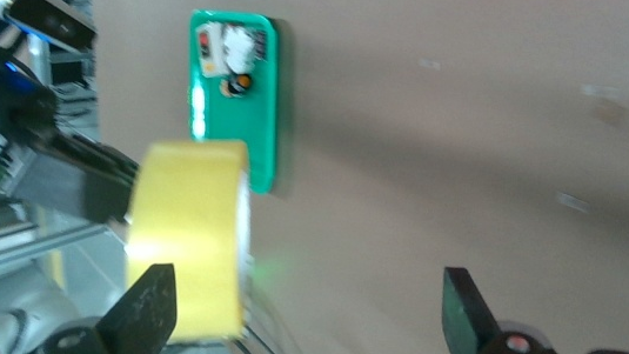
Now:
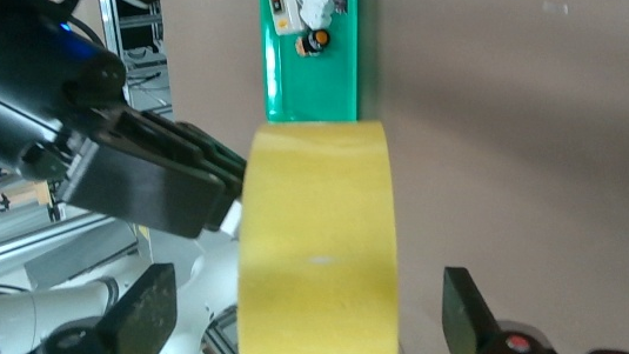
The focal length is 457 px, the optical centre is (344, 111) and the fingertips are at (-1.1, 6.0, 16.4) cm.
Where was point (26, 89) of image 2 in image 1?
out of view
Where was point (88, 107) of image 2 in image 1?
[27, 128]
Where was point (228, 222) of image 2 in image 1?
[128, 214]
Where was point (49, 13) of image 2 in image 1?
out of view
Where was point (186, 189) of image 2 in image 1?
[102, 188]
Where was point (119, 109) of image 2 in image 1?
[51, 132]
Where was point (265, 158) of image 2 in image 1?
[154, 163]
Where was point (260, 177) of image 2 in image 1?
[149, 174]
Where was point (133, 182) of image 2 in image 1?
[62, 182]
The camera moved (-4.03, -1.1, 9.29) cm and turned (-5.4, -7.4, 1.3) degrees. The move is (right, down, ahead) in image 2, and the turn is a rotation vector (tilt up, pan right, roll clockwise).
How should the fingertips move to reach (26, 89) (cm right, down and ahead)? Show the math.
In image 1: out of view, so can't triangulate
Depth by eye ≈ 20.7 cm
Right of the camera ≈ -14.6 cm
Down from the camera ≈ -1.0 cm
From the fingertips = (right, down, depth) - fingertips = (-14.6, -1.0, 20.7) - (-1.1, 6.0, 16.4) = (-13.5, -7.0, 4.3) cm
If I closed now, would that point be between the fingertips? no
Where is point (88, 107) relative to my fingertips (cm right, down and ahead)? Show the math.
In image 1: (27, 128)
Lens distortion: small, but the shift is too small to rely on once the turn is undone
Depth by eye ≈ 22.2 cm
Right of the camera = (x - centre x) · depth / focal length = (88 - 344) · 22.2 / 457 = -12.4 cm
Down from the camera = (y - centre y) · depth / focal length = (107 - 111) · 22.2 / 457 = -0.2 cm
From the fingertips = (right, down, depth) - fingertips = (-12.4, -0.2, 22.2) - (-1.1, 6.0, 16.4) = (-11.3, -6.2, 5.8) cm
If I closed now, would that point be between the fingertips? no
